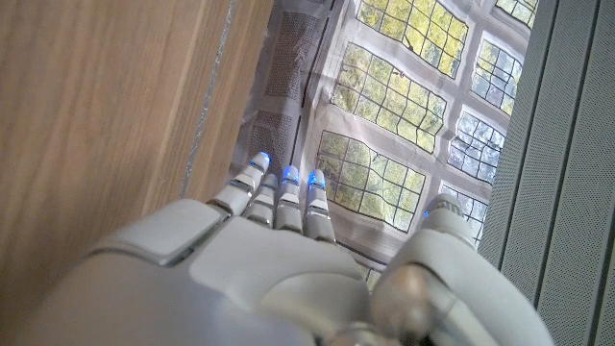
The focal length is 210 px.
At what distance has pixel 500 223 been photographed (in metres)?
1.30

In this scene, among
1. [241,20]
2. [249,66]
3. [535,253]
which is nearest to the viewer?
[241,20]

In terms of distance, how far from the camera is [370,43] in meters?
0.56

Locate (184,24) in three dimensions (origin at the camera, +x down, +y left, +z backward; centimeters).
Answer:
(-14.3, 12.5, -21.1)

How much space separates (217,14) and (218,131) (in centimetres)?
17.4

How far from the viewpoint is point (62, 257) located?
14.4cm

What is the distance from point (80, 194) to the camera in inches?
5.72

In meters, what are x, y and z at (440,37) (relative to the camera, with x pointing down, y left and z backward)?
(-0.386, -0.378, -0.625)

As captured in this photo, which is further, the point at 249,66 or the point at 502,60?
the point at 502,60

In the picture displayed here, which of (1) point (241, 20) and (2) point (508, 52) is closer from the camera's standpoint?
(1) point (241, 20)

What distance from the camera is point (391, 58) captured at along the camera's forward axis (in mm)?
578

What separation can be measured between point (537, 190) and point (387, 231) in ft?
4.00

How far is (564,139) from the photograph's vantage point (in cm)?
112.9

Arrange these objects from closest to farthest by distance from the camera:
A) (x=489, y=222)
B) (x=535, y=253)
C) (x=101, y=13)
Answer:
(x=101, y=13) → (x=535, y=253) → (x=489, y=222)

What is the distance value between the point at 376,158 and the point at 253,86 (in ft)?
1.24

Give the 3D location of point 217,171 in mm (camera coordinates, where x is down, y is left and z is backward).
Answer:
(-18, 201, -459)

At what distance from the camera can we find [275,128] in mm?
551

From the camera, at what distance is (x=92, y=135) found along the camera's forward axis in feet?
0.47

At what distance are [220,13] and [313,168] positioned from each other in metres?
0.36

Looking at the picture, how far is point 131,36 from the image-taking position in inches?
6.02

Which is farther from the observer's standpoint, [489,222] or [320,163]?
[489,222]

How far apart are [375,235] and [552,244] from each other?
1188 mm

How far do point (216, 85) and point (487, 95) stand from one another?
79.6 centimetres
